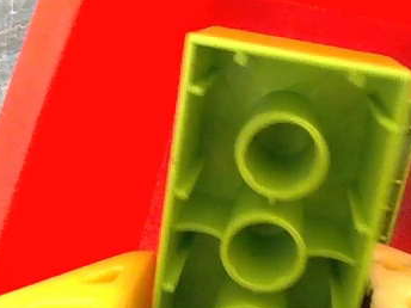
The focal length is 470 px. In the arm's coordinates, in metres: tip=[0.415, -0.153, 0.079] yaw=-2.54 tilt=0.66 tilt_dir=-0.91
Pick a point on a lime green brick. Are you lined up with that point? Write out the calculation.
Lime green brick: pixel (282, 239)
Spot straight below the gripper: (251, 269)
Error right in the image ~ 0.006 m
Error up in the image ~ 0.008 m
Image right, in the arm's axes = (cos(yaw), sin(yaw)) = (cos(-2.54), sin(-2.54)) = (-0.824, -0.566)
Image up, in the arm's axes = (-sin(yaw), cos(yaw)) = (0.566, -0.824)
Move = error right * image right + error up * image up = 0.006 * (-0.824, -0.566) + 0.008 * (0.566, -0.824) = (0.000, -0.010) m
Goal = tip + move = (0.415, -0.153) + (0.000, -0.010) = (0.415, -0.163) m
Distance to move = sqrt(0.000**2 + (-0.010)**2) = 0.010 m
Lined up (within 0.02 m)? 0.010 < 0.02, so yes
